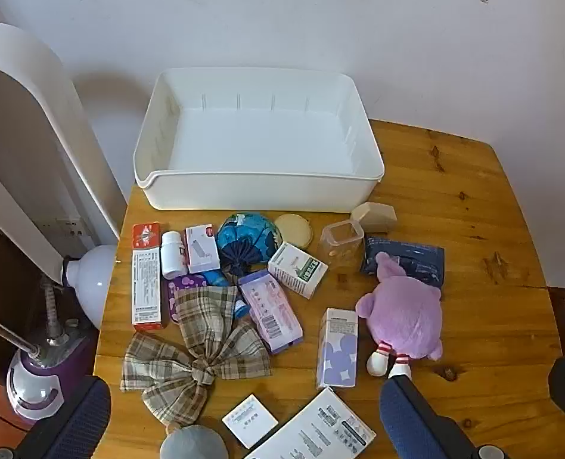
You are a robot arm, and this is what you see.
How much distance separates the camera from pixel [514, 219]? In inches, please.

21.6 in, roughly.

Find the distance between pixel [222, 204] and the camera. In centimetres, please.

46.1 cm, roughly.

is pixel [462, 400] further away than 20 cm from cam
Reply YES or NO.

YES

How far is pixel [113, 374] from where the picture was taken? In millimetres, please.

About 348 mm.

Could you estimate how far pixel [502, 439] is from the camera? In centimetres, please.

Pixel [502, 439] sits about 34.2 cm away.

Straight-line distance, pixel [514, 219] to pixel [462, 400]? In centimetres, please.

It's about 34.2 cm.

